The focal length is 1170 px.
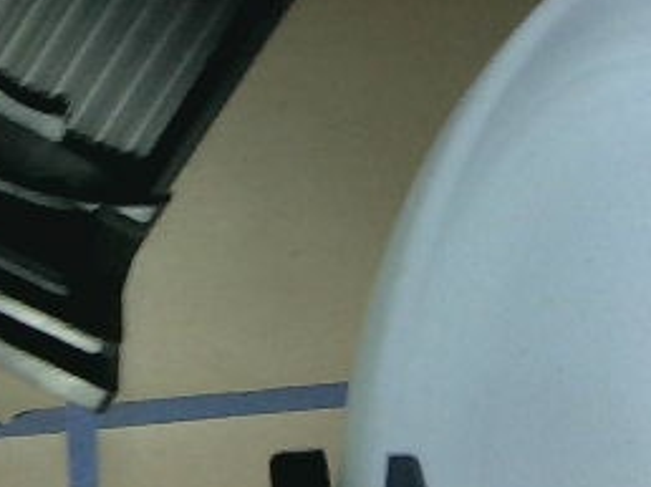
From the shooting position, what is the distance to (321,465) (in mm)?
157

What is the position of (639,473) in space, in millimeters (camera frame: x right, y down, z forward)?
(55, 40, 218)

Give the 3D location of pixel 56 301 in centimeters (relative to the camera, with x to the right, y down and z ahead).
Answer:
(-7.7, 1.6, 33.3)

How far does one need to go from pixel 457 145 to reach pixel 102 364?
18.6 centimetres

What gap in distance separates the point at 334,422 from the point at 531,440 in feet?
0.71

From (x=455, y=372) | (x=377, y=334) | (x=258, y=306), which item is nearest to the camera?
(x=377, y=334)

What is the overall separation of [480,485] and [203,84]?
0.584 ft

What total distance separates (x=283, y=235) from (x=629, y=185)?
188mm

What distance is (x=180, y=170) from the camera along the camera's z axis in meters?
0.35

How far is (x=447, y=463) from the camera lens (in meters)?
0.20

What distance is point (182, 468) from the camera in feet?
1.35

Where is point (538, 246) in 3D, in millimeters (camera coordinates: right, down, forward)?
(37, 0, 206)

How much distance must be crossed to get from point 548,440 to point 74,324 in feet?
0.54

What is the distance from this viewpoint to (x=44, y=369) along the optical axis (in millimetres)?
330

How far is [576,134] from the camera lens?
206mm

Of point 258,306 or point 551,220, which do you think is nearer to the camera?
point 551,220

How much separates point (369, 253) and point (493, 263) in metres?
0.19

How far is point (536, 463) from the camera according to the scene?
0.682 feet

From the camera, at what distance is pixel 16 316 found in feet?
1.07

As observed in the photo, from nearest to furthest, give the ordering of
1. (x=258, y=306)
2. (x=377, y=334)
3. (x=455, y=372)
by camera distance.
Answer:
(x=377, y=334) < (x=455, y=372) < (x=258, y=306)

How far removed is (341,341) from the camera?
0.41 m

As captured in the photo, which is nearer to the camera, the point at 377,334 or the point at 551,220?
the point at 377,334
